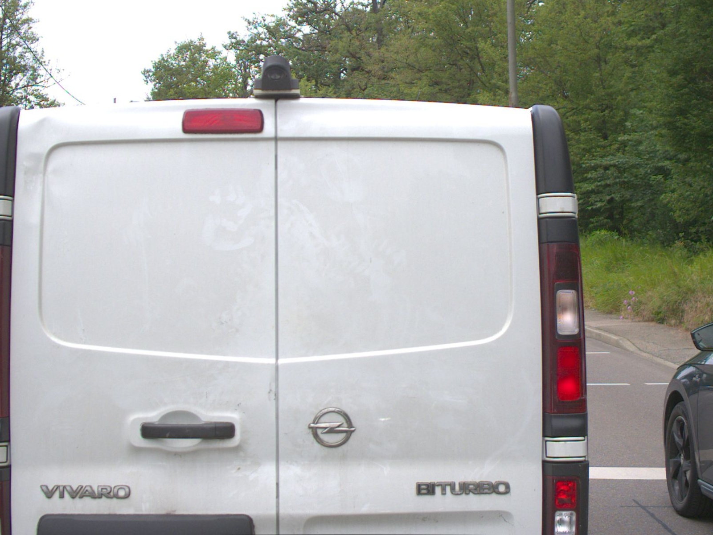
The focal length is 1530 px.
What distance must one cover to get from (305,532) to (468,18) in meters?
61.2

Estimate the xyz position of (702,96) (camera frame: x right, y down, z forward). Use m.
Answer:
(7.27, -3.57, 32.13)

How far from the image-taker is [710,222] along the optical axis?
3756 cm

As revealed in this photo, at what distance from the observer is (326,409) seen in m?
4.27

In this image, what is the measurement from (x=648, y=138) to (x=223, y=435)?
3540 centimetres

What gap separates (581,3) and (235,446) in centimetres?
3864

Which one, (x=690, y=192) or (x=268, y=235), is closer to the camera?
(x=268, y=235)

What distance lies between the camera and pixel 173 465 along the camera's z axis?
4.22m

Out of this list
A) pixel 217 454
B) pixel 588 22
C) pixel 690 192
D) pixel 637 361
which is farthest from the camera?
pixel 588 22

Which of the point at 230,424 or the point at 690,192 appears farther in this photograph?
the point at 690,192

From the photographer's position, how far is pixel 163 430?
4.27 m

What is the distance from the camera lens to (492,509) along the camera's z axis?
4301 mm

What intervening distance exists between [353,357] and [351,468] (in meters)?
0.31

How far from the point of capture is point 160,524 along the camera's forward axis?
4.24 m

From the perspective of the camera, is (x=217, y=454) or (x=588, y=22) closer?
(x=217, y=454)

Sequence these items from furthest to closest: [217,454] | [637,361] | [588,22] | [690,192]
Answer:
[588,22] → [690,192] → [637,361] → [217,454]

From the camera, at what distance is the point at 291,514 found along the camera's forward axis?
13.9 ft

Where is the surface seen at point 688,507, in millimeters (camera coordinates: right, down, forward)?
(1812, 1302, 8365)

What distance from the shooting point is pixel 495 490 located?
4283 millimetres

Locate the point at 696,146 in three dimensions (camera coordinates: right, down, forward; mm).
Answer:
(7401, -2608, 33325)

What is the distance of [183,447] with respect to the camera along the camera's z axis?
4248mm

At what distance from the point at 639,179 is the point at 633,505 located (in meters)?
32.1

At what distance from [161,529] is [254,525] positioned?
0.26 m
